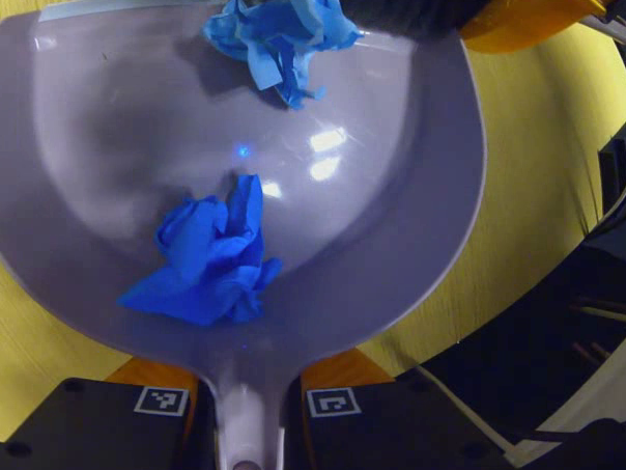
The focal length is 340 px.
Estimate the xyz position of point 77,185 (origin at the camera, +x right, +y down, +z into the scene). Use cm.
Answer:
(-10.2, -2.2, 11.4)

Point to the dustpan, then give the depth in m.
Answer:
(83, 131), 0.110 m

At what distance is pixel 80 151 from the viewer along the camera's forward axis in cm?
11.2

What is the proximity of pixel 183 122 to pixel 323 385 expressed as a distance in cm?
12.6

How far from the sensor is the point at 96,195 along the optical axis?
11.9 cm

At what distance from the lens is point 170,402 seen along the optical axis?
0.07 m

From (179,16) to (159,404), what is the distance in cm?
16.9

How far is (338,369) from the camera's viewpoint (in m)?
0.10

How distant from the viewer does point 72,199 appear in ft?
0.38

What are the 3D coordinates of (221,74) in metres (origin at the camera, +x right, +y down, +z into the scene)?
(-0.038, -0.079, 0.122)

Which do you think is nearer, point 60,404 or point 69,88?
point 60,404

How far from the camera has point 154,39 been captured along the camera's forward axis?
0.352ft

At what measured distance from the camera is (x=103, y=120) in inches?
4.39

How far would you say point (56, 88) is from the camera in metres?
0.10

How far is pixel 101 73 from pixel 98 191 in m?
0.06

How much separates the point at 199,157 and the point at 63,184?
0.211 feet

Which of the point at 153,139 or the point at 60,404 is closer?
the point at 60,404

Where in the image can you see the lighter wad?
(282, 32)

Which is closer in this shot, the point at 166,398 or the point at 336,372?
the point at 166,398
